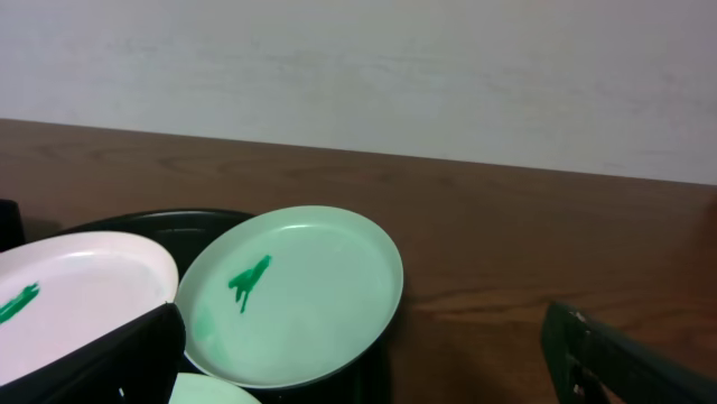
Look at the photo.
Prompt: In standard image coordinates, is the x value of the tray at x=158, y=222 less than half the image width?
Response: Yes

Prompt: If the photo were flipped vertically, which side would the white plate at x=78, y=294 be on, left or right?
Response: Left

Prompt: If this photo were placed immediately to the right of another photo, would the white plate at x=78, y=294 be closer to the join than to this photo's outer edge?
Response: Yes

